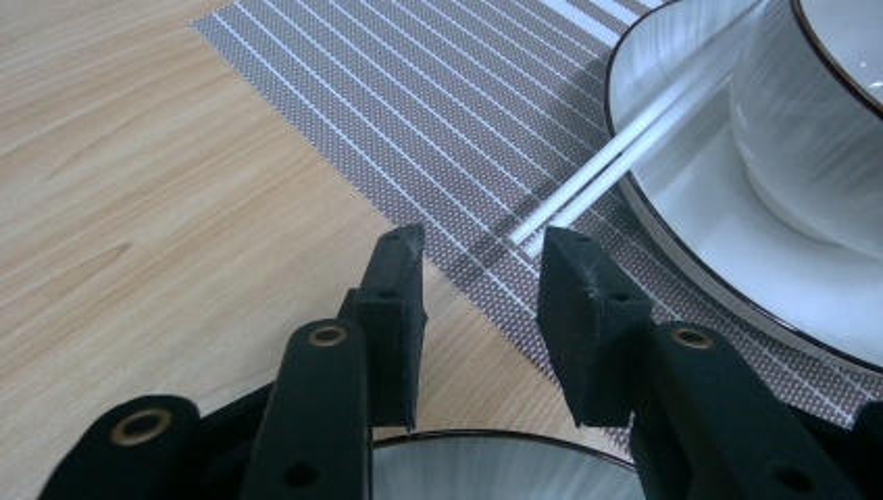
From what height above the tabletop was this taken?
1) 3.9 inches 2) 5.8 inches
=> 2) 5.8 inches
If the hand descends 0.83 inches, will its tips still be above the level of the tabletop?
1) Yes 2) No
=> 1) Yes
